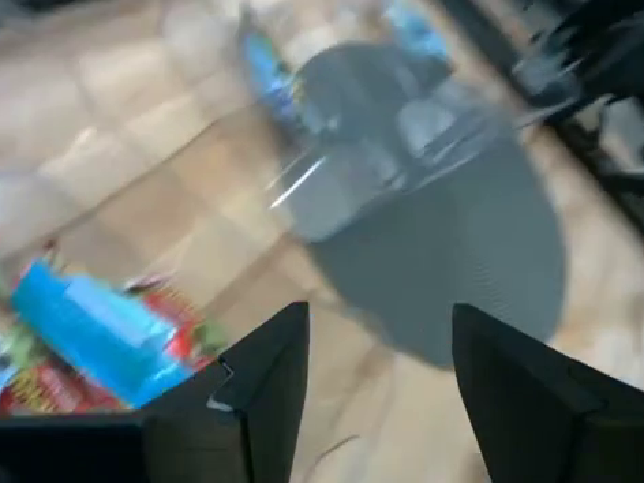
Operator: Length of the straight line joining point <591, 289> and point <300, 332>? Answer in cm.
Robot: 54.2 cm
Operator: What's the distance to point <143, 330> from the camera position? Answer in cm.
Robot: 22.7 cm
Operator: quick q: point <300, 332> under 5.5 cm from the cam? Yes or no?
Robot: No
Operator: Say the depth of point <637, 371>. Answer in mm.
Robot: 495 mm
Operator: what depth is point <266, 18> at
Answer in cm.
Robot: 43.0 cm
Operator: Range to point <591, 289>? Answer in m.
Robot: 0.518 m
